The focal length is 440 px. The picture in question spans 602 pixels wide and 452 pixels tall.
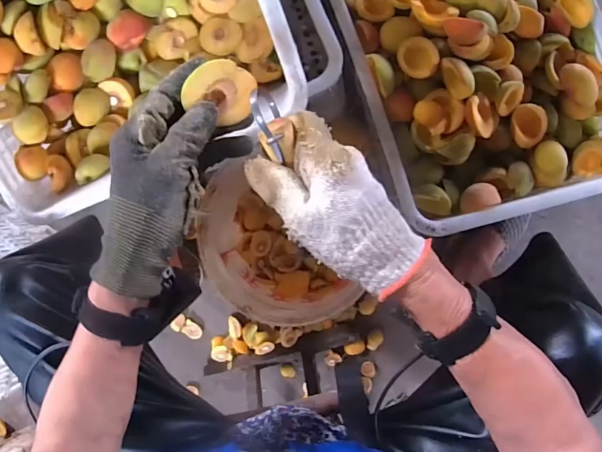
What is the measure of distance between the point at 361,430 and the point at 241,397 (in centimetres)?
37.9

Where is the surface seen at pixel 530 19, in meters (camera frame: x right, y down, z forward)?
(0.290, -0.251, 0.444)

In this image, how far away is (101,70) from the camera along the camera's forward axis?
17.58 inches

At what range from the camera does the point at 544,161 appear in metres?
0.477

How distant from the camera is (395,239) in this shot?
11.09 inches

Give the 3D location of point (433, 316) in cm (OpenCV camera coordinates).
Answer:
(9.0, 5.9, 28.1)

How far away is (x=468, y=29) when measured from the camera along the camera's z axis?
405 mm

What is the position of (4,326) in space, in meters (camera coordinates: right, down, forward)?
(-0.301, 0.103, 0.366)

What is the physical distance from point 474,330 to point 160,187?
0.233 meters

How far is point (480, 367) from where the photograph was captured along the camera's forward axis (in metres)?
0.281

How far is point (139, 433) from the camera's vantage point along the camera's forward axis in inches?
17.06

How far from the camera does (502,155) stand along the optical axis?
50.6cm

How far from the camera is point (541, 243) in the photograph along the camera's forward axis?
0.537m

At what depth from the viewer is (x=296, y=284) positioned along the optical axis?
712mm
